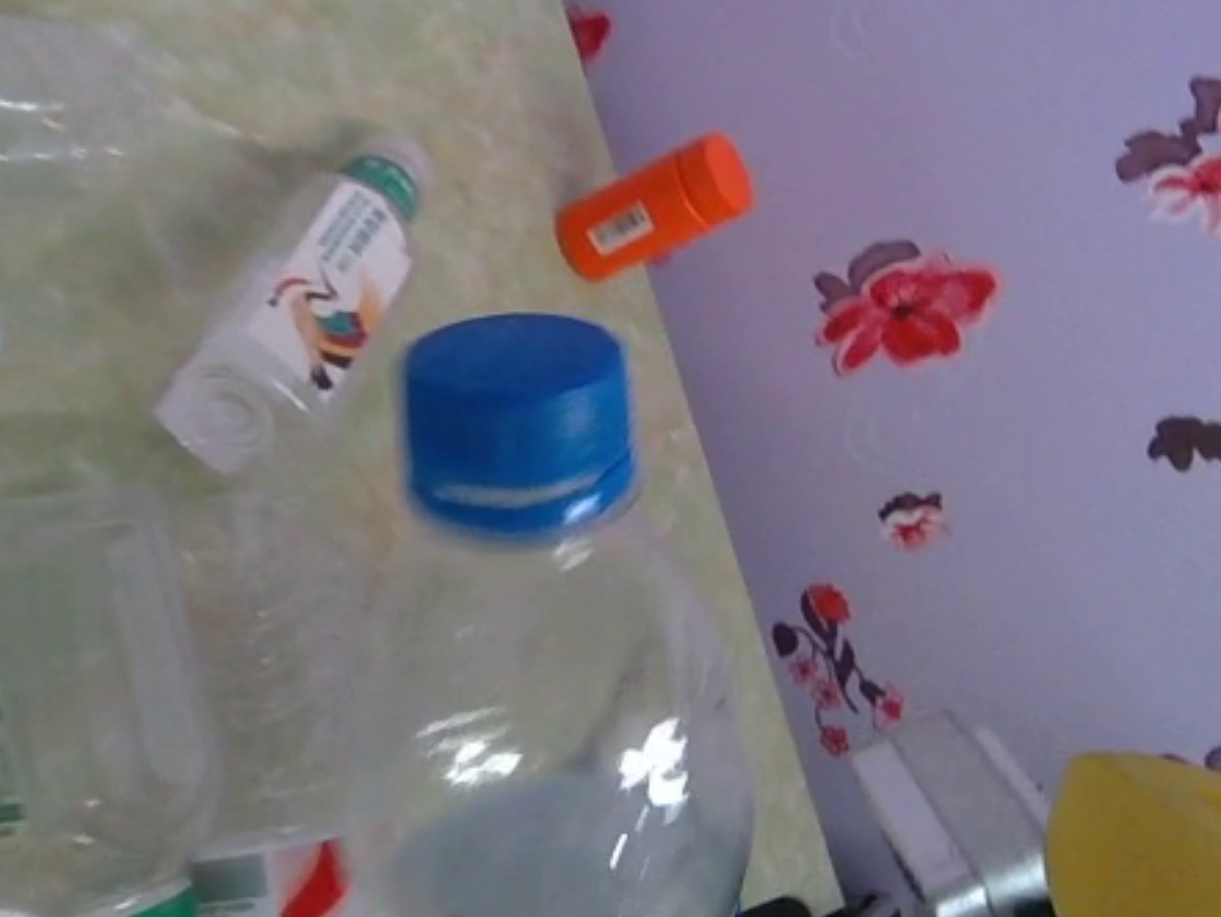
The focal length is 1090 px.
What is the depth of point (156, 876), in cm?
29.5
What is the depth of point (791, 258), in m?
0.755
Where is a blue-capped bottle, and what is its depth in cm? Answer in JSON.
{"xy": [553, 788], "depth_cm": 14.2}
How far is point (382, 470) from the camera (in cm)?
48.3
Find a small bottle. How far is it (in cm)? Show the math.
Position in the image: (680, 194)
Opposite edges: (564, 256), (743, 164)
Apparent span = sqrt((743 - 564)**2 + (256 - 164)**2) = 201 px
Real span ~ 11.8 cm
Distance = focal length * real span / apparent span = 1090 * 11.8 / 201 = 64.0 cm
